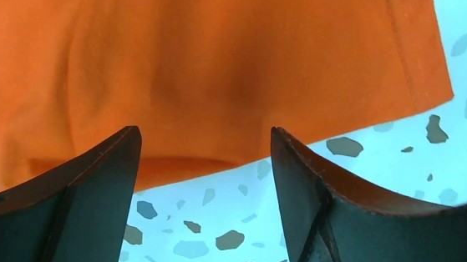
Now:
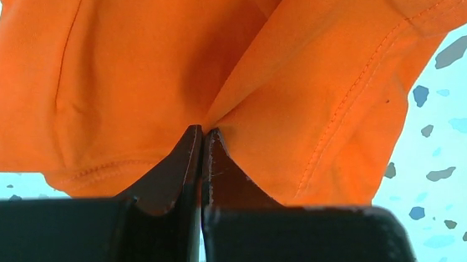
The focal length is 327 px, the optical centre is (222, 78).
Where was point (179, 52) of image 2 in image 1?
out of view
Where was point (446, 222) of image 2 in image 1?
[187, 223]
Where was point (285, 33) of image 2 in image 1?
out of view
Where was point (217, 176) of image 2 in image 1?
on the gripper
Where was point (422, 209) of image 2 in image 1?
[150, 204]
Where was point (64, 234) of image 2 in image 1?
on the gripper
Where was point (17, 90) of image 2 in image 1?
out of view
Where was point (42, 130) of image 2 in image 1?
out of view
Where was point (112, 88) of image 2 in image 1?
out of view
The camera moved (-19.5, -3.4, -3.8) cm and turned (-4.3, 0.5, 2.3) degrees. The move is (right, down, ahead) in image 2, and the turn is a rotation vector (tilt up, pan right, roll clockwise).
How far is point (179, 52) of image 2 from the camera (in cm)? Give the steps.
In image 1: out of view, so can't triangulate
Depth by eye: about 17.7 cm
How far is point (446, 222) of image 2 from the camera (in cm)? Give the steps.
In image 1: (187, 223)
Lens distortion: small
Corrected for the turn = (187, 223) rotated by (4.3, -0.5, -2.3) degrees = (190, 196)
Disparity in x = 190 - 446 = -256 px
Pixels from centre = 190 - 222 = -32 px
Depth = (focal length * move right - pixels from centre * move ahead) / disparity = (327 * (-19.5) - (-32) * (-3.8)) / (-256) = (-6376.5 - 121.6) / (-256) = -6498.1 / (-256) = 25.4 cm
